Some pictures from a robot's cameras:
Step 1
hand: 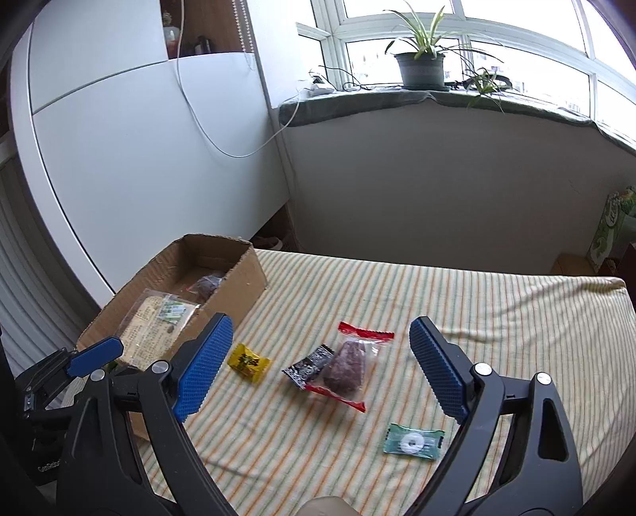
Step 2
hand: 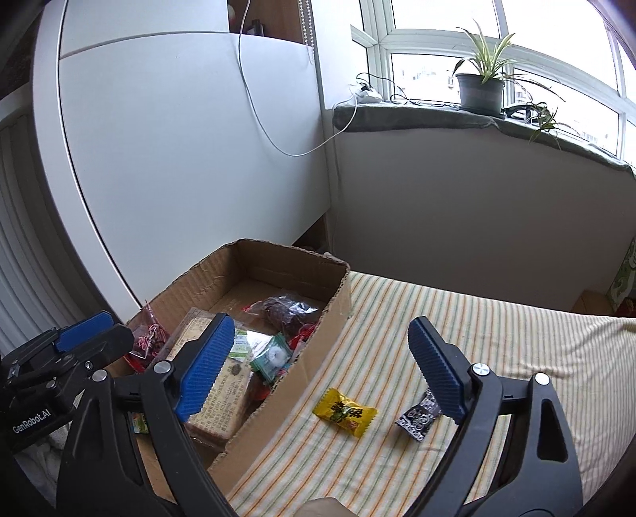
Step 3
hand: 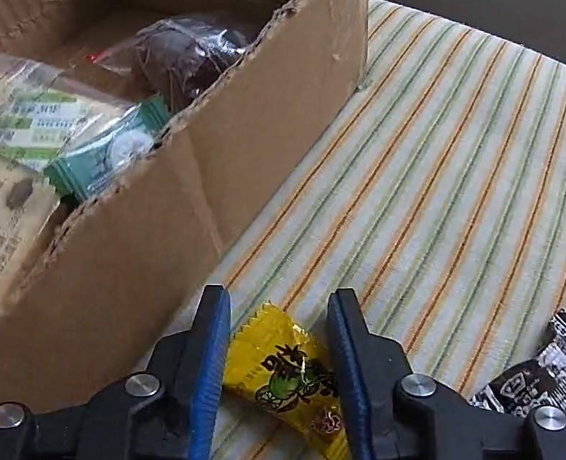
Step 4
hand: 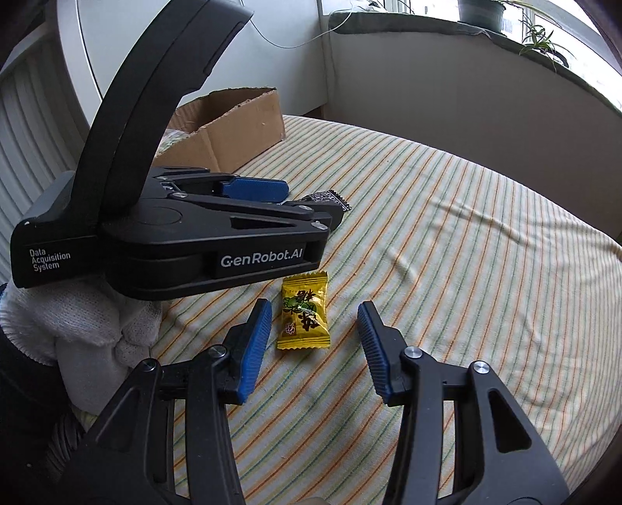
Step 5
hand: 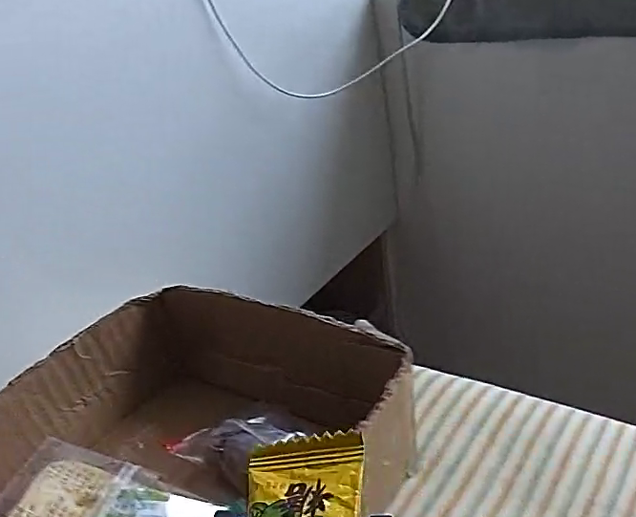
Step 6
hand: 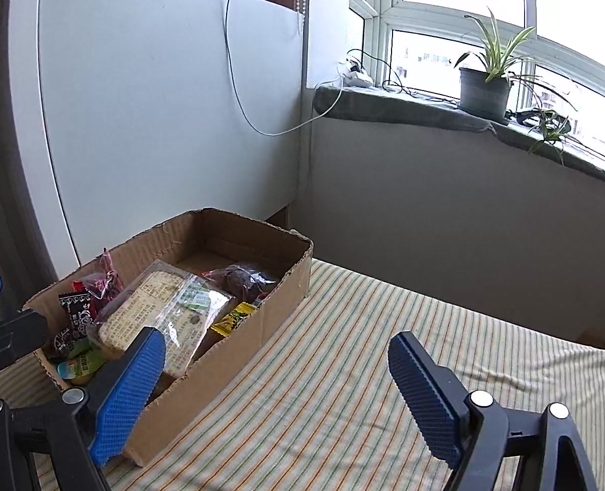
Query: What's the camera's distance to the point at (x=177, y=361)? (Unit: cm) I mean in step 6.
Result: ~20.1 cm
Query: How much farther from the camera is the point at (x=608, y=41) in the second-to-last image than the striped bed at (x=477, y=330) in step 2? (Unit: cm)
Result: 32.8 cm
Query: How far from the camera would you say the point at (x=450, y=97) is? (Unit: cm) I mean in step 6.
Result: ~117.4 cm
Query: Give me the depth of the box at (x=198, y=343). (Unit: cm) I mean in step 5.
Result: ~32.7 cm
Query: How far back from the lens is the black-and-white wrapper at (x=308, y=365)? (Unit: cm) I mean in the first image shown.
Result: ~20.4 cm
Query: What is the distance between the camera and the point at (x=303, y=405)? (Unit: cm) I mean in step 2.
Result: ~18.0 cm
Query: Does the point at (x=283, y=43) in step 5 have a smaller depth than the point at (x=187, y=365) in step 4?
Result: no
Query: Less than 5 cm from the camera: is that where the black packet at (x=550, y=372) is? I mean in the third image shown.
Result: no
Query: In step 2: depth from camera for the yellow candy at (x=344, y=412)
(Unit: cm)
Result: ~16.4 cm
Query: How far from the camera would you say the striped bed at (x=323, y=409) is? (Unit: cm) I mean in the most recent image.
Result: ~22.4 cm
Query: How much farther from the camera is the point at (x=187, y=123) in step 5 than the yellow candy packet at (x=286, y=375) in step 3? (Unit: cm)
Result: 36.6 cm
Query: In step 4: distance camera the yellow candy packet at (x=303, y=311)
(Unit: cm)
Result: ~12.2 cm
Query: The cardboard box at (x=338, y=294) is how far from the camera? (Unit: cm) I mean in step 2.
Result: ~20.2 cm
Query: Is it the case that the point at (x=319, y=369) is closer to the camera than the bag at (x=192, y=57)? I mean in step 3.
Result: yes
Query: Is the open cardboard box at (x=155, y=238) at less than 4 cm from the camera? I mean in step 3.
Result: no
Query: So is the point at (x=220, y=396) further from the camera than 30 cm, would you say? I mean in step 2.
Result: no
